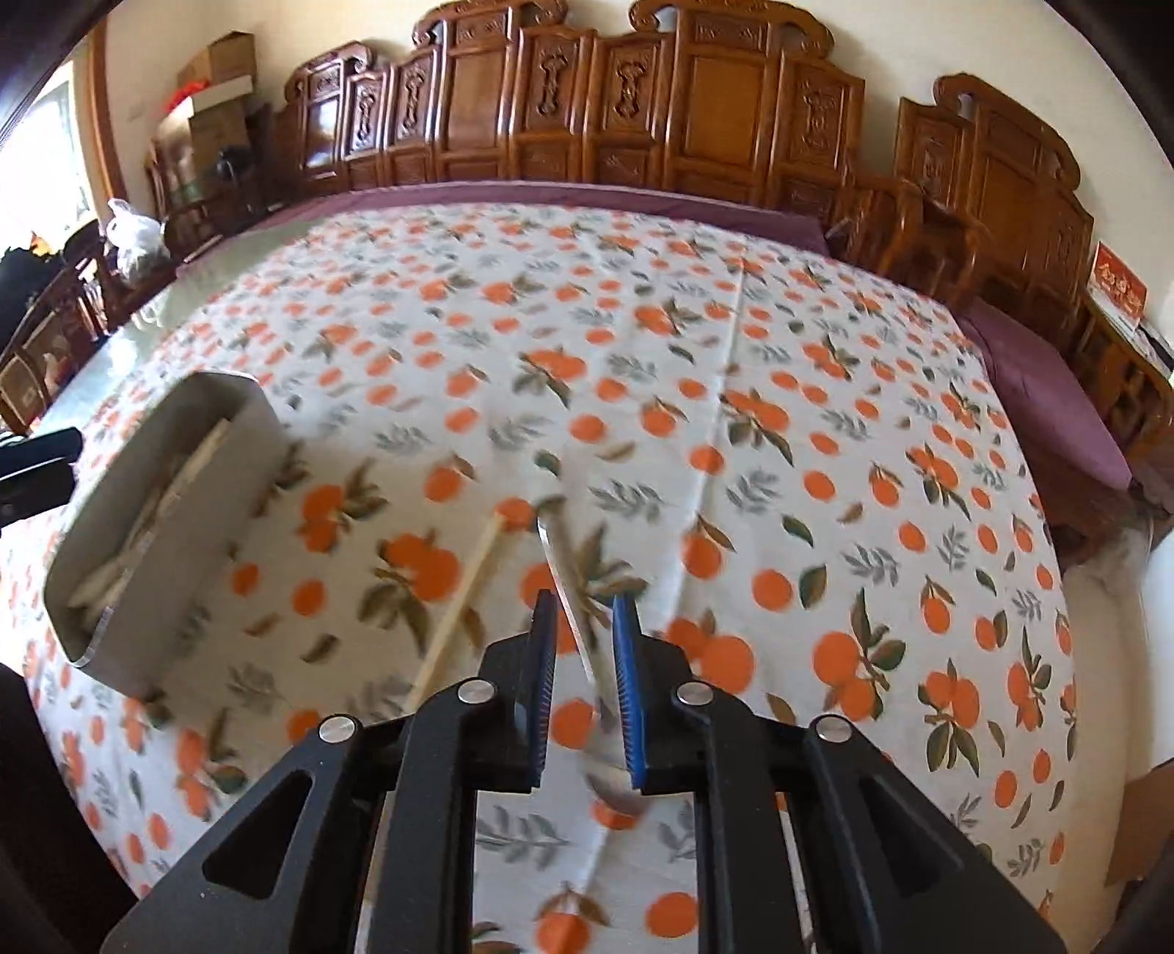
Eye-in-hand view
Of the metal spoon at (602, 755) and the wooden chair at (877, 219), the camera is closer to the metal spoon.
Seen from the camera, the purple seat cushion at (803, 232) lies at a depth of 31.4 inches.
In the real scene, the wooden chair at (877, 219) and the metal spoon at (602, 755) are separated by 33.3 inches, point to point.
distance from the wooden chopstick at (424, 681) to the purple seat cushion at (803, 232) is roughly 42.1 inches
